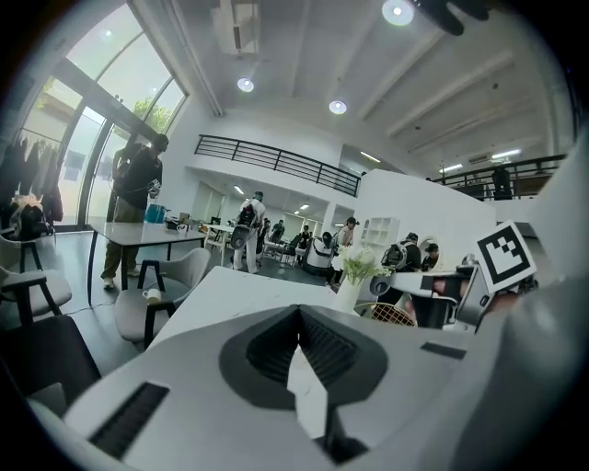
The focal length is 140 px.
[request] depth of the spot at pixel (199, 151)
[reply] Approx. 3948mm.
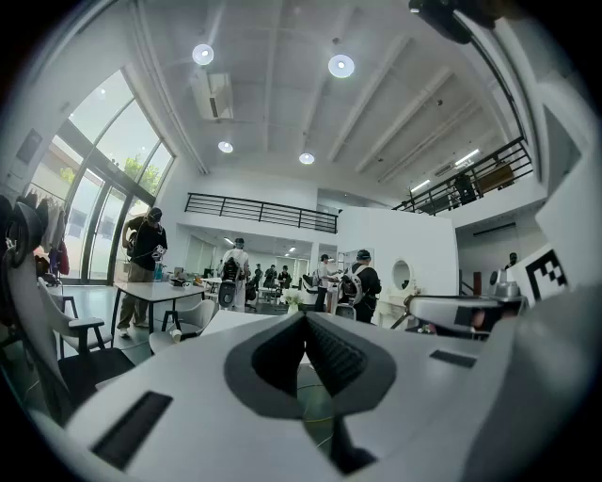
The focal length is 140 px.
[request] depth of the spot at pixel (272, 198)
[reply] Approx. 5291mm.
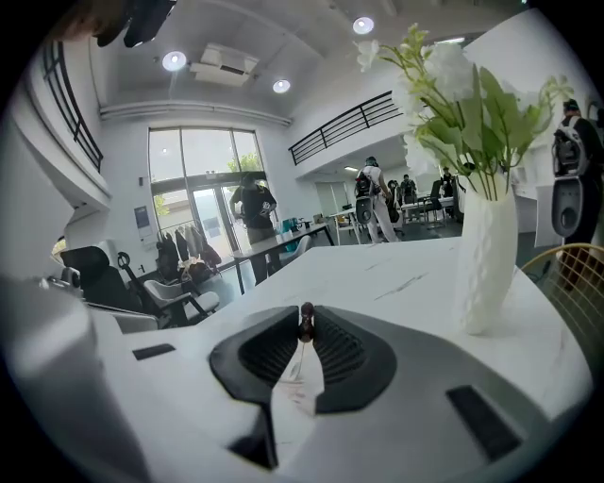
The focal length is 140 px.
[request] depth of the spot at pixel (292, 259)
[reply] Approx. 1031mm.
